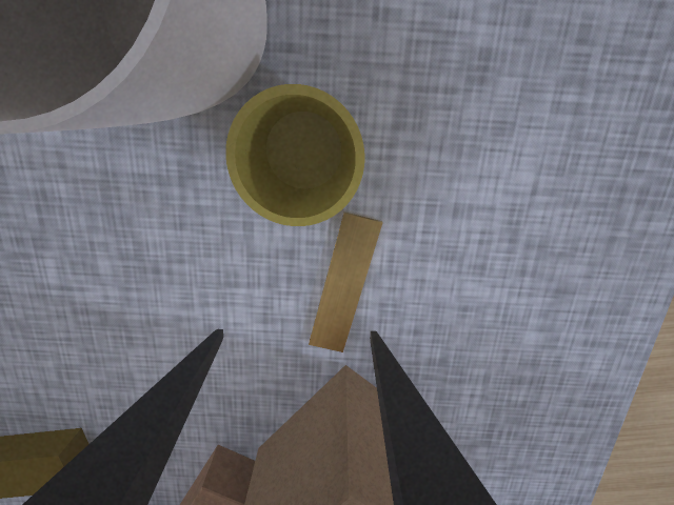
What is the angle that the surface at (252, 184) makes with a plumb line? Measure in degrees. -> 3°
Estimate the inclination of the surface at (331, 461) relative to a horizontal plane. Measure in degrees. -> 90°
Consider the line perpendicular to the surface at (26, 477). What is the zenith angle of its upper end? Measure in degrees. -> 0°
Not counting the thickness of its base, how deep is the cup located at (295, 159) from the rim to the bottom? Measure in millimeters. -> 36 mm
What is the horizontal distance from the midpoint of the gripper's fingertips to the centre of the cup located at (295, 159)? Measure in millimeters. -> 69 mm
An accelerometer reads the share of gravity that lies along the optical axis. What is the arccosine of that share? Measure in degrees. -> 20°
